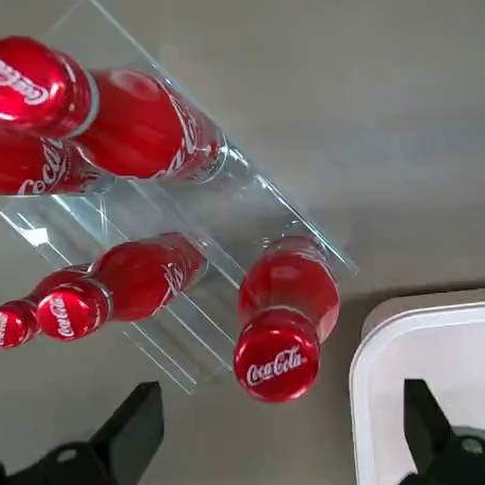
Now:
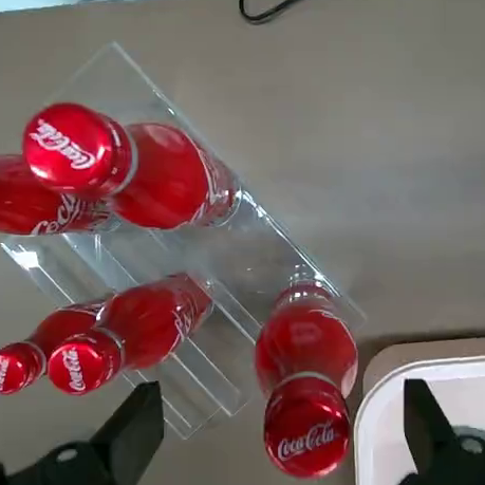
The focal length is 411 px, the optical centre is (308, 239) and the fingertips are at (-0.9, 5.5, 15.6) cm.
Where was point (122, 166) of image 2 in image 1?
[79, 103]
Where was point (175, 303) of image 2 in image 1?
[166, 258]
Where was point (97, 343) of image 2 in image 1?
[83, 292]
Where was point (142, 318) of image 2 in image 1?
[130, 270]
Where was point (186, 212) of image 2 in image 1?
[161, 160]
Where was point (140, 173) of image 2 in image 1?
[102, 115]
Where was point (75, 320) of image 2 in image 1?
[67, 275]
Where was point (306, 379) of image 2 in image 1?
[278, 311]
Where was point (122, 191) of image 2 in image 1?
[85, 133]
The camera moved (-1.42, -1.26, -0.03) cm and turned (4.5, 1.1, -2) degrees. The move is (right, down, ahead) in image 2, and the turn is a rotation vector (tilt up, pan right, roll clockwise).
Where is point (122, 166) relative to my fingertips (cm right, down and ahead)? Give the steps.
In image 1: (79, 103)
Lens distortion: small
With the camera's turn undone = (79, 103) rotated by (-4.5, -1.1, 2) degrees = (78, 129)
Disparity in x = 78 − 122 = -44 px
Pixels from centre = 78 − 308 = -230 px
Depth = (focal length × move right − pixels from centre × move ahead) / disparity = (411 × (-1.42) − (-230) × (-0.03)) / (-44) = (-583.62 − 6.9) / (-44) = -590.52 / (-44) = 13.4 cm
Right of the camera = (x − centre x) × depth / focal length = (122 − 308) × 13.4 / 411 = -6.1 cm
Down from the camera = (y − centre y) × depth / focal length = (166 − 239) × 13.4 / 411 = -2.4 cm
Offset = (right, down, depth) − fingertips = (-6.1, -2.4, 13.4) − (-0.9, 5.5, 15.6) = (-5.2, -7.9, -2.2) cm
Between the fingers? no
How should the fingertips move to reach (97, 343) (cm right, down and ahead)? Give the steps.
In image 1: (83, 292)
Lens distortion: small
With the camera's turn undone = (83, 292) rotated by (-4.5, -1.1, 2) degrees = (67, 318)
Disparity in x = 67 − 97 = -30 px
Pixels from centre = 67 − 308 = -241 px
Depth = (focal length × move right − pixels from centre × move ahead) / disparity = (411 × (-1.42) − (-241) × (-0.03)) / (-30) = (-583.62 − 7.23) / (-30) = -590.85 / (-30) = 19.7 cm
Right of the camera = (x − centre x) × depth / focal length = (97 − 308) × 19.7 / 411 = -10.1 cm
Down from the camera = (y − centre y) × depth / focal length = (343 − 239) × 19.7 / 411 = 5.0 cm
Offset = (right, down, depth) − fingertips = (-10.1, 5.0, 19.7) − (-0.9, 5.5, 15.6) = (-9.2, -0.5, 4.1) cm
Between the fingers? no
